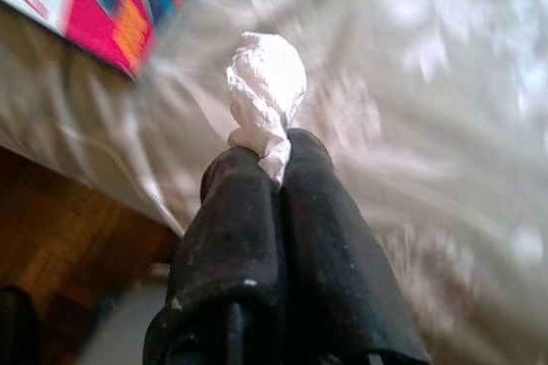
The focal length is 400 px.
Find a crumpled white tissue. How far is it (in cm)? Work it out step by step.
Position in the image: (266, 89)
Edges: (231, 98), (294, 113)
Size in the image = sqrt((294 - 231)^2 + (113 - 98)^2) = 65 px
Real size ≈ 1.5 cm
Depth = focal length * real size / size in the image = 400 * 1.5 / 65 = 9.2 cm
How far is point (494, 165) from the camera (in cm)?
26.6
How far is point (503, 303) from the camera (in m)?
0.278
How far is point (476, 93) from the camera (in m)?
0.266
